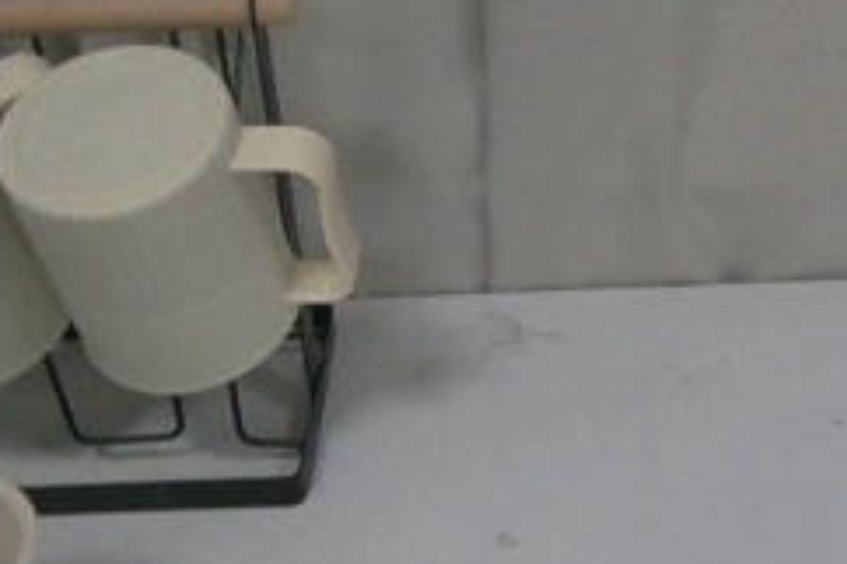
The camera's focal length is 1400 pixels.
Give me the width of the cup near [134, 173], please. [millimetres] roughly 96 millimetres
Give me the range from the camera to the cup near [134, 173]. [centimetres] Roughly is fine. 42 centimetres from the camera.
